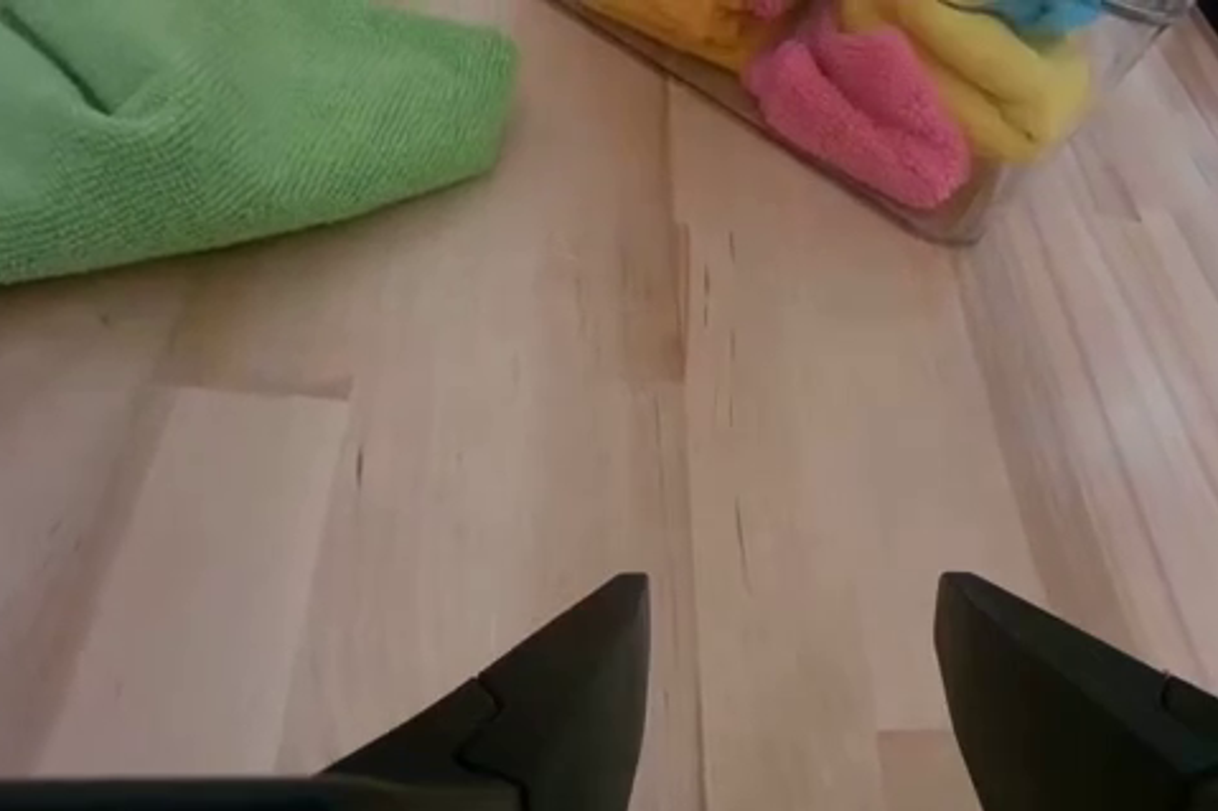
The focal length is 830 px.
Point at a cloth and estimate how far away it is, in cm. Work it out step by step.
Position in the image: (840, 85)
Opposite edges: (810, 152), (928, 81)
Size in the image = sqrt((928 - 810)**2 + (152 - 81)**2) = 138 px
True size ~ 5.0 cm
Depth = focal length * true size / size in the image = 830 * 5.0 / 138 = 30.1 cm
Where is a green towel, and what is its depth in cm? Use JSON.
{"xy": [151, 128], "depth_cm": 19.6}
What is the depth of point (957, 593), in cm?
10.1
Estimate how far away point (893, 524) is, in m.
0.251
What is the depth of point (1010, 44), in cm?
30.6
